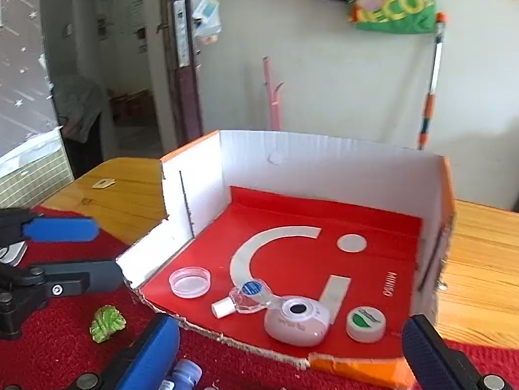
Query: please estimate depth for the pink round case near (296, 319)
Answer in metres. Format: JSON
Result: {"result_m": 0.227}
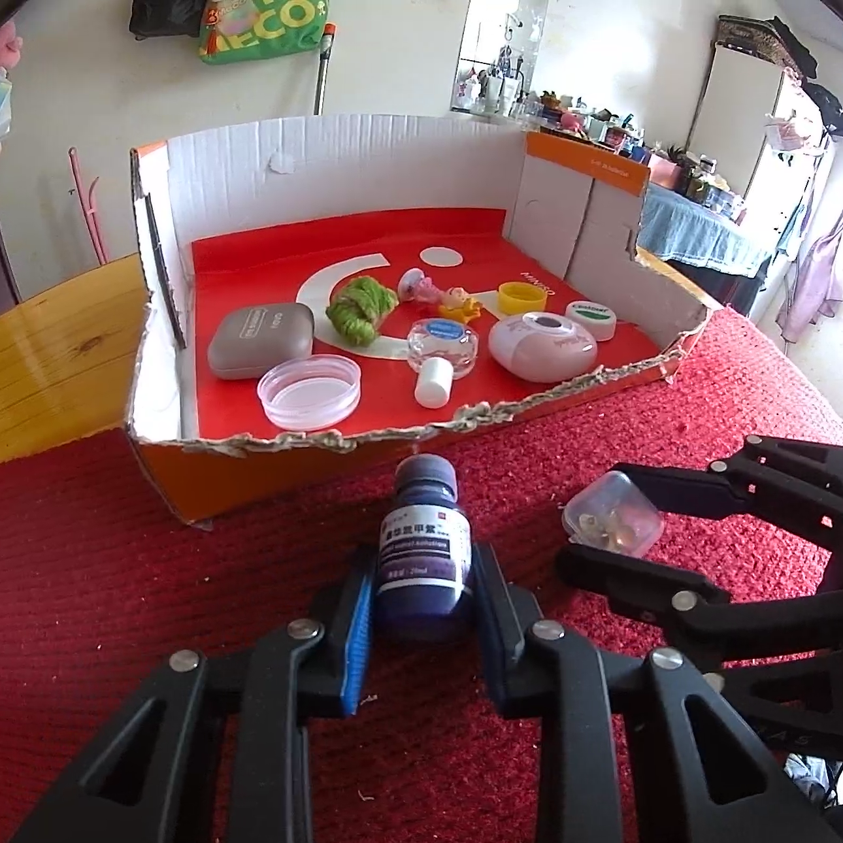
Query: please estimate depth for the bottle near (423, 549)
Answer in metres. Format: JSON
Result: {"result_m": 0.105}
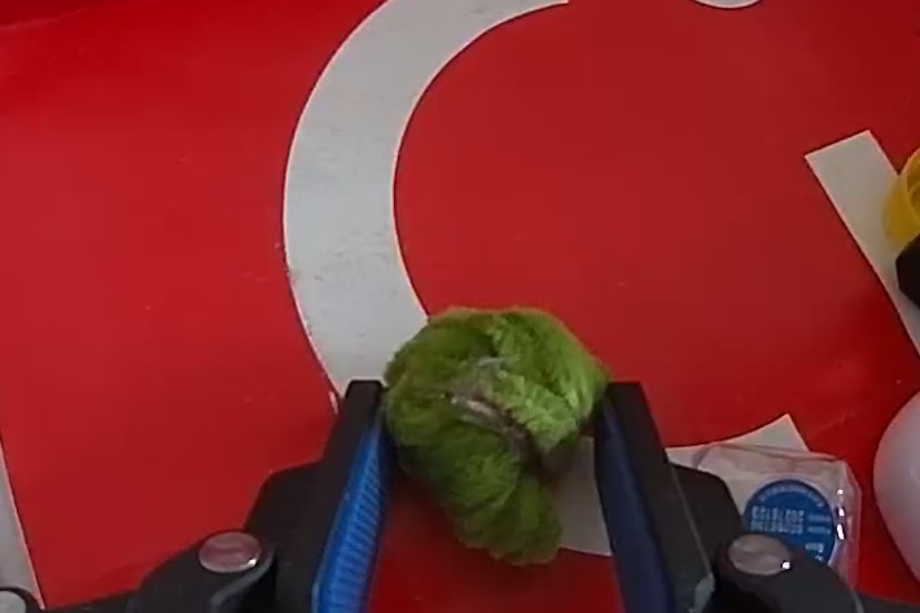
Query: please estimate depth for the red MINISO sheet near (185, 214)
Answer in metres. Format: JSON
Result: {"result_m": 0.139}
